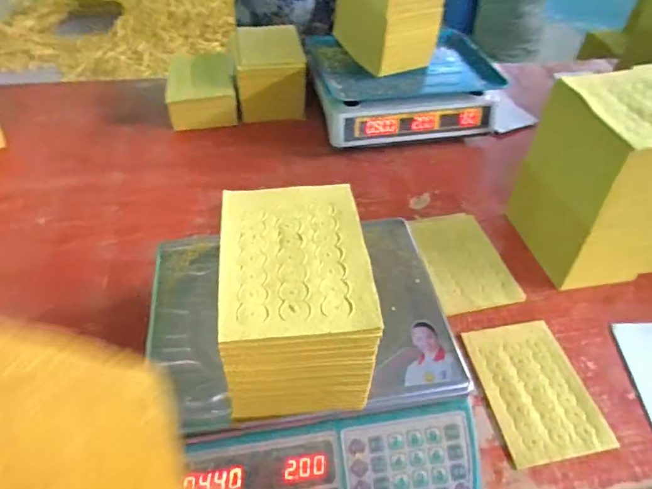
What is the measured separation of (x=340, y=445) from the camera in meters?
0.401

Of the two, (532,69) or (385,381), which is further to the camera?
(532,69)

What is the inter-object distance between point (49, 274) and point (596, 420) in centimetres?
68.7

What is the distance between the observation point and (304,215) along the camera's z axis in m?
0.401

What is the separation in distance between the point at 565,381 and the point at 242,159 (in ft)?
1.911

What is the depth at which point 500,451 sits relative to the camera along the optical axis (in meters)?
0.472

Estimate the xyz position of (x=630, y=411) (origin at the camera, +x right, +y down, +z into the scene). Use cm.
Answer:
(34.5, 18.8, 50.8)

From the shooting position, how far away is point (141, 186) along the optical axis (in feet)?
2.379

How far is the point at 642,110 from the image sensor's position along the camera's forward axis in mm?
515

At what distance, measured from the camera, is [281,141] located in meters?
0.817

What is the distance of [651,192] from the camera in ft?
1.715

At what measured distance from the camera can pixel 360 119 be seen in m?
0.760

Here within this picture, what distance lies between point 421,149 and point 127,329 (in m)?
0.575

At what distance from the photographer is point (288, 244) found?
0.378 m

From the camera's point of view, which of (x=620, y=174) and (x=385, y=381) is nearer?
(x=385, y=381)

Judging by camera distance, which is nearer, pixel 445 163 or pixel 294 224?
pixel 294 224

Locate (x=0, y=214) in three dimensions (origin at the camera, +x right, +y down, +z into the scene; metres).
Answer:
(-0.488, -0.046, 0.673)

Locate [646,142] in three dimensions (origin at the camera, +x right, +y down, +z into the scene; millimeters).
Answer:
(338, -107, 475)

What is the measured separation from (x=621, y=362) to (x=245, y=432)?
1.495 ft

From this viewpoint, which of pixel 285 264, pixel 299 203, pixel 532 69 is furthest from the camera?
pixel 532 69

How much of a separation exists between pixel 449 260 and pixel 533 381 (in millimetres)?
185

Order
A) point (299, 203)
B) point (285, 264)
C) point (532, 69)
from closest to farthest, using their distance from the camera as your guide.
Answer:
point (285, 264), point (299, 203), point (532, 69)

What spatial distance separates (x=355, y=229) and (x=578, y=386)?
341mm
